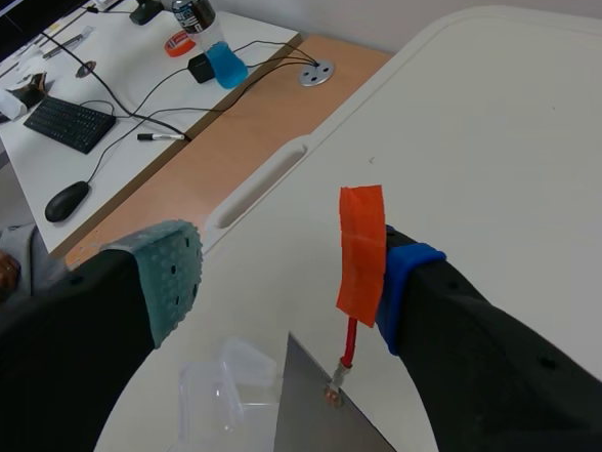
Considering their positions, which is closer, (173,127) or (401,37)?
(401,37)

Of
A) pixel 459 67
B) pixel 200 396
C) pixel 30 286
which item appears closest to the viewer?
pixel 200 396

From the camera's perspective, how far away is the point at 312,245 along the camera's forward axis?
0.300 metres

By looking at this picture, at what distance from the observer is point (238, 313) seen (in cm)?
29.2

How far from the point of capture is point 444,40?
1.208 feet

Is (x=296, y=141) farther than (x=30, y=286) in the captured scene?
No

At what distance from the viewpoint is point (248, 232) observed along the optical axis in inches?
12.95

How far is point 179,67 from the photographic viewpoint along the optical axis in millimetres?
1010

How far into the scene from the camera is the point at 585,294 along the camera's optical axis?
21.8cm

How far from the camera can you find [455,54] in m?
0.354

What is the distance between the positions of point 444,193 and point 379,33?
1.799 feet

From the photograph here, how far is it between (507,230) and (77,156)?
98.2 cm

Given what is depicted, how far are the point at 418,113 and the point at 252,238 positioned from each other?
0.567 ft

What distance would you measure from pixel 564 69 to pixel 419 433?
290 millimetres

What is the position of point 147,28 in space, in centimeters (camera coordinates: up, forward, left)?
(61.0, 124.3, 47.1)

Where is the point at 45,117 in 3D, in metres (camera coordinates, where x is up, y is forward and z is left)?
(0.301, 1.124, 0.708)

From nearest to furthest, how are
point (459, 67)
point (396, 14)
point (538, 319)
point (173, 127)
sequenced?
point (538, 319) < point (459, 67) < point (396, 14) < point (173, 127)

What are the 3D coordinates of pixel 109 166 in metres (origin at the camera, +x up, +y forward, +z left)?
(0.129, 0.880, 0.416)

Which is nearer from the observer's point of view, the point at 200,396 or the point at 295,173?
the point at 200,396

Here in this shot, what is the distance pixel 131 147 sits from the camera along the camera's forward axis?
0.887 meters

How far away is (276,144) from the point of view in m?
0.724

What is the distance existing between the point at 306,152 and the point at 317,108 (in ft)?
1.356

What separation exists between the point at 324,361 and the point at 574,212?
0.184 meters
